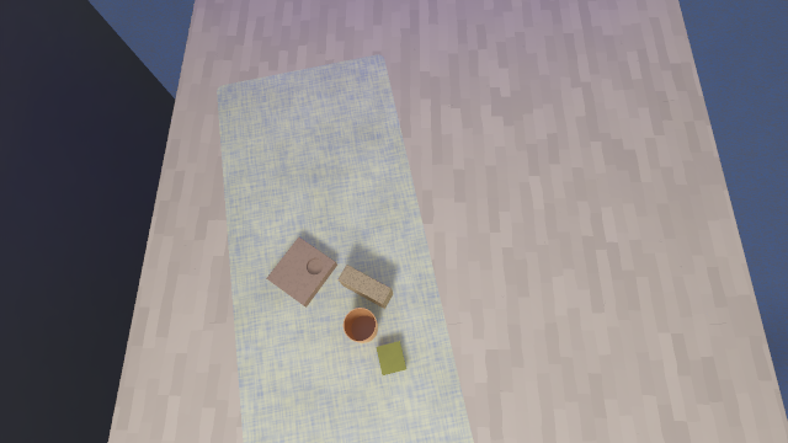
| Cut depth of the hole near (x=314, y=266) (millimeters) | 7 |
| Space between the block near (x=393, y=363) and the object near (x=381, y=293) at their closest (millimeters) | 50 |
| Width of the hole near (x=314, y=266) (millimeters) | 26 |
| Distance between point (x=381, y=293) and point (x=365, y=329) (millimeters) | 66 |
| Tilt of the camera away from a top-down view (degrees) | 19 |
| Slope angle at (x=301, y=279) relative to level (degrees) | 0 |
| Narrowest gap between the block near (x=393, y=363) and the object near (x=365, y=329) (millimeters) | 11 |
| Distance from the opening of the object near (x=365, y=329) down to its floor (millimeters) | 54 |
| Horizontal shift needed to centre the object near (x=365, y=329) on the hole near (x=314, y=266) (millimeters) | 116 |
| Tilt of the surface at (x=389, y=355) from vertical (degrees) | 90 |
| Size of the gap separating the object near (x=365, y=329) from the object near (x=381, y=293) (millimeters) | 17 |
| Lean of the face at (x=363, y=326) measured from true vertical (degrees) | 90 |
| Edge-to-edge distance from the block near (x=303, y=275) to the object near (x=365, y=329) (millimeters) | 70 |
